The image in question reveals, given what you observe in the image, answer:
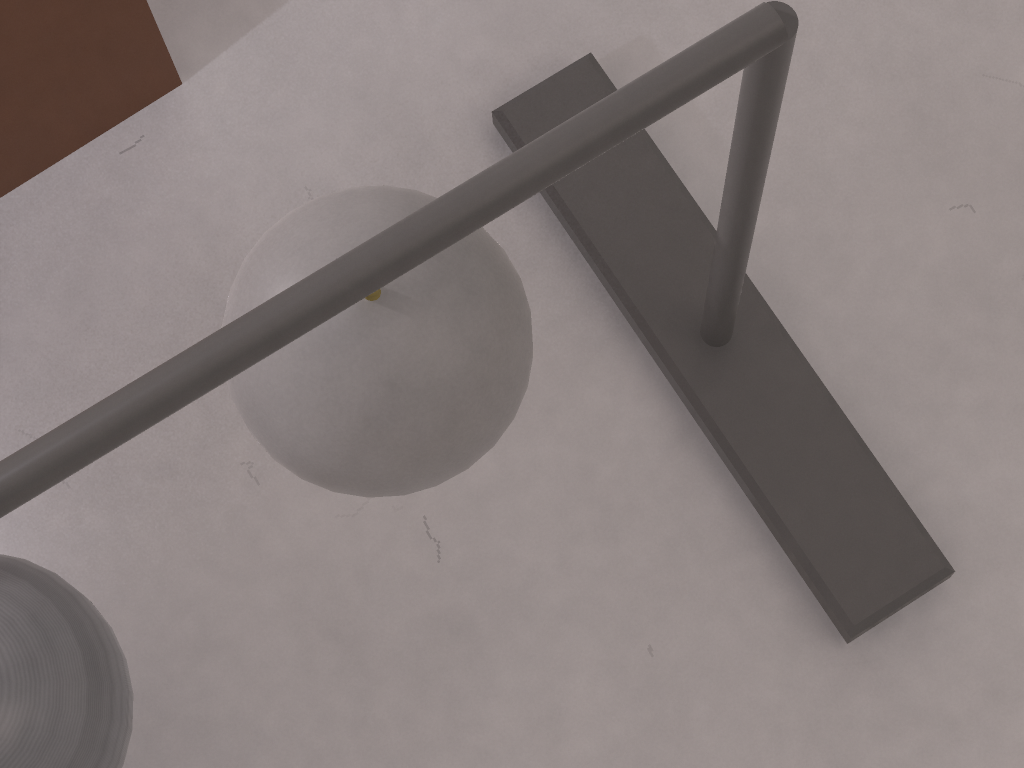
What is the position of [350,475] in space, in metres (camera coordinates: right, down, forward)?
(-0.028, 0.016, 0.394)

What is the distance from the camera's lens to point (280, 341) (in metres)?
0.37

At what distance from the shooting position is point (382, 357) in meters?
0.38

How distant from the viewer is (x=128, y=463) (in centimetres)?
55.9

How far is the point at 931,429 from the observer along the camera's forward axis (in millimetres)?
554

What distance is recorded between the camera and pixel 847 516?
1.762 feet

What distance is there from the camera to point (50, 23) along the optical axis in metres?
0.52

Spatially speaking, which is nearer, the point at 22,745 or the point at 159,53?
the point at 22,745

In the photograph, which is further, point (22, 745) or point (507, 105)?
point (507, 105)

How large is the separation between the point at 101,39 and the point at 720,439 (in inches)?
7.00

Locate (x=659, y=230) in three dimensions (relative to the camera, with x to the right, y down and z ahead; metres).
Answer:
(0.037, -0.038, 0.558)

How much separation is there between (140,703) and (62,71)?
154mm

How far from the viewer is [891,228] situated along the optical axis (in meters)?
0.57

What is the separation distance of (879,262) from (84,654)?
0.752 feet

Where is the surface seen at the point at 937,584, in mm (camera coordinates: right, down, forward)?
(102, 48, 538)

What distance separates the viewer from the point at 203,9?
592 millimetres

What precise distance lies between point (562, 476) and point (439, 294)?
6.91 inches

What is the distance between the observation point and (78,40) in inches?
21.06

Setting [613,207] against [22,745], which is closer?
[22,745]

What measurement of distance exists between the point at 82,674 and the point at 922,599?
20.8 centimetres

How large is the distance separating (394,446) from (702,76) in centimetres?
8.2
